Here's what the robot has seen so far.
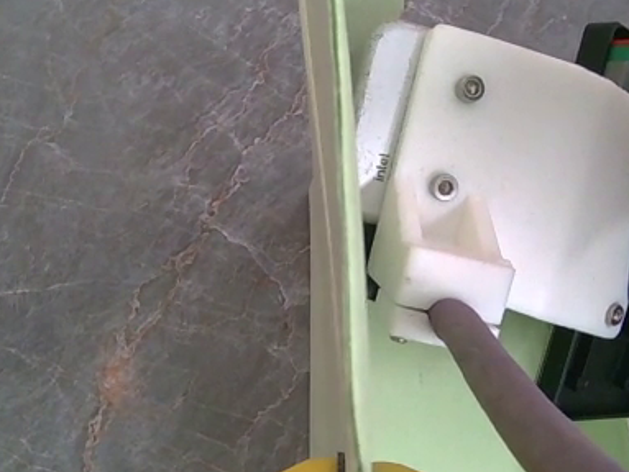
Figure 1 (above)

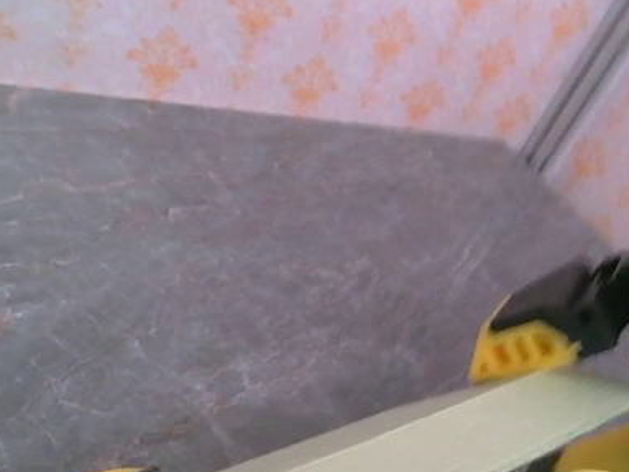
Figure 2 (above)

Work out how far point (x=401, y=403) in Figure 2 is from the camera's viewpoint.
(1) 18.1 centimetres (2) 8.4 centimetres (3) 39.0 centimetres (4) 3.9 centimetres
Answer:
3
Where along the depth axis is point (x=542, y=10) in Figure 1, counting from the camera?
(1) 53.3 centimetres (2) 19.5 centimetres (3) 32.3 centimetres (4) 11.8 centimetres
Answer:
3
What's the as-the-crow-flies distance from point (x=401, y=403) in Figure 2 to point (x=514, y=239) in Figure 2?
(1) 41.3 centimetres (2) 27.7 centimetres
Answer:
2
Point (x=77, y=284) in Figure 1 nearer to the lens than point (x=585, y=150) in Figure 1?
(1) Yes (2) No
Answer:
2
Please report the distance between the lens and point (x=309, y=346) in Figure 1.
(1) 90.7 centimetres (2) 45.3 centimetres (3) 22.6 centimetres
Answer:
3
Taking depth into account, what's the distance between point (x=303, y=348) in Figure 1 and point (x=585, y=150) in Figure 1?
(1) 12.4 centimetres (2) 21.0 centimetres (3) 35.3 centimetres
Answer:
1
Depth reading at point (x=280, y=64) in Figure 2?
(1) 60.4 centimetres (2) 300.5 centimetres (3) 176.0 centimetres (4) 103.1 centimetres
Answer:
1
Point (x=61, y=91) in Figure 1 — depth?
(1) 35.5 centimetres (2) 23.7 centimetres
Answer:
2
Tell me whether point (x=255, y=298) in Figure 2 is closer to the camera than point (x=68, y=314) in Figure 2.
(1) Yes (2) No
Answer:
2
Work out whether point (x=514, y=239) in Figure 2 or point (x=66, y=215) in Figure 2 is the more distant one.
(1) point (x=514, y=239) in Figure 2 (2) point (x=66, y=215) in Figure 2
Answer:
1
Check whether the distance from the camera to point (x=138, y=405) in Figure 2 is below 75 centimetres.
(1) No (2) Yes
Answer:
2
